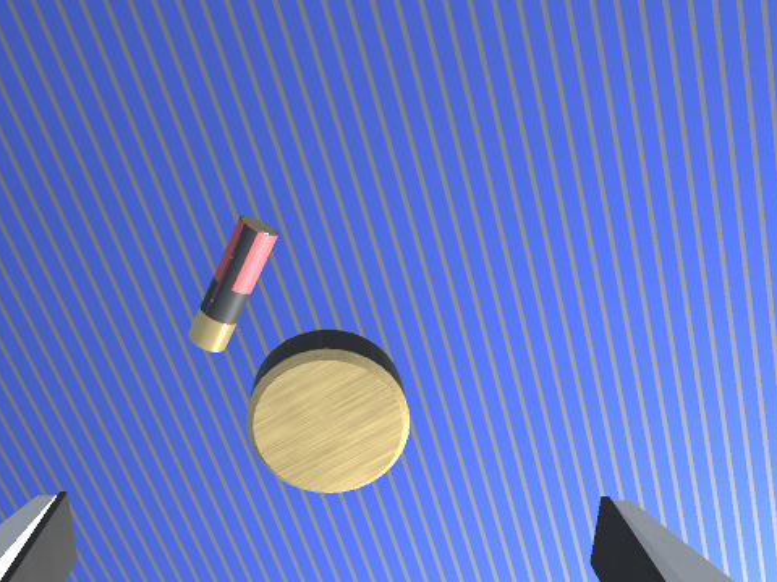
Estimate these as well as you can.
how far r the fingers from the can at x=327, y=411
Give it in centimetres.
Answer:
18.8 centimetres.
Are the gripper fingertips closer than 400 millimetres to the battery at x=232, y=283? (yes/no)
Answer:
Yes.
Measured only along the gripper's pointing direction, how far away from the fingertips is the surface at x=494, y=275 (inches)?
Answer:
8.2 inches.
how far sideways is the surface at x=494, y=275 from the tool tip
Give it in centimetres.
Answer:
8.6 centimetres right.
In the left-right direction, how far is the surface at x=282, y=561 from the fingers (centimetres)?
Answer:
3.1 centimetres left.
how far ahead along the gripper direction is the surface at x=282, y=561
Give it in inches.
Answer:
8.2 inches.
